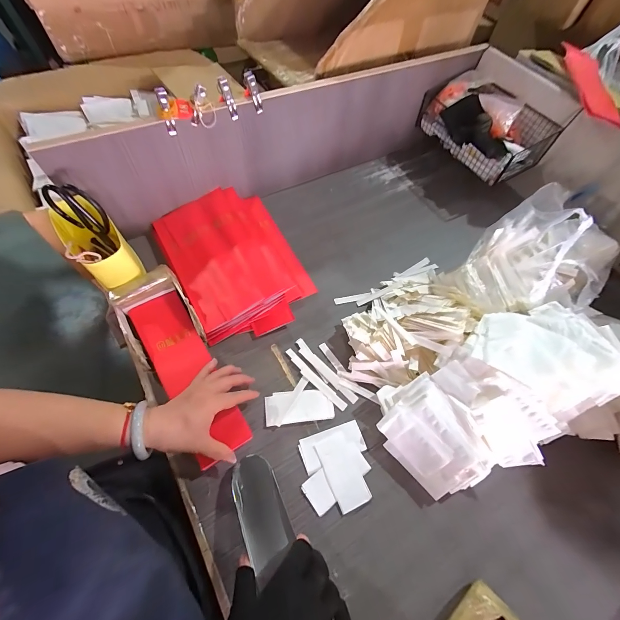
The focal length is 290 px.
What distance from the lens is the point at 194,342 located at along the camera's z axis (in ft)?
1.517

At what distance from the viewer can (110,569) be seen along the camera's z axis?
0.699 ft

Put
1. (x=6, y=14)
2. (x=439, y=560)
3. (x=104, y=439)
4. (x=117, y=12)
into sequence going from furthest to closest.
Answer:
(x=6, y=14)
(x=117, y=12)
(x=439, y=560)
(x=104, y=439)

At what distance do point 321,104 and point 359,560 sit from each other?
746mm

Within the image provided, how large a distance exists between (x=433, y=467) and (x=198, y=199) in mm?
622

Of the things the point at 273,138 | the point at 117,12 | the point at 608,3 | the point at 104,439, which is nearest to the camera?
the point at 104,439

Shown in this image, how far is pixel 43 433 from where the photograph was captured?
0.303 m

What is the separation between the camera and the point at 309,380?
47.2cm

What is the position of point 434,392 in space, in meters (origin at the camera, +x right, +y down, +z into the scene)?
(0.177, 0.116, 0.405)

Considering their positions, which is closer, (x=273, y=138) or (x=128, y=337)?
(x=128, y=337)

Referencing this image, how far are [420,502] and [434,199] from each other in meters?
0.652

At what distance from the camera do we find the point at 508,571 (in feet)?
1.242

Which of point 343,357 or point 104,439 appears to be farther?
point 343,357

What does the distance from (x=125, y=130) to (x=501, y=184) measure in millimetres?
748

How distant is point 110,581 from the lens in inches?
8.22

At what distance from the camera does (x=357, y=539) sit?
0.380m

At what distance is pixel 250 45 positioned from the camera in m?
0.774

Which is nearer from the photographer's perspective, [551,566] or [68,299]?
[551,566]

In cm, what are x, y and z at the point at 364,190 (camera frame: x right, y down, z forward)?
(13.2, -29.3, 69.9)

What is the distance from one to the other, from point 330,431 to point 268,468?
106 millimetres

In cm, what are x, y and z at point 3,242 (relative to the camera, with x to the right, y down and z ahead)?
(-145.2, -32.0, 135.5)

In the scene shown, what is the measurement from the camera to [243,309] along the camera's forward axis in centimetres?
47.1

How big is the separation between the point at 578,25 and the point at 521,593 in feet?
6.645
